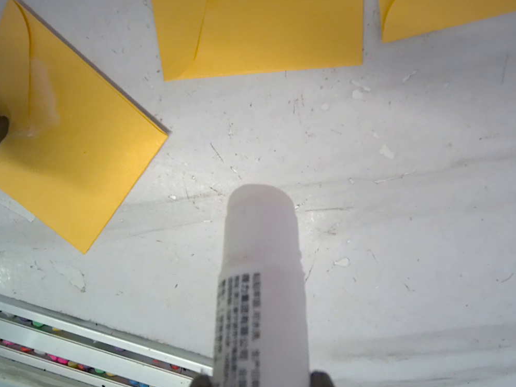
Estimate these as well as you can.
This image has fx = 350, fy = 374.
Operator: distance from camera to the white cap near (261, 222), in inches? No need to be exact. Tell me briefly.
Robot: 4in or so.
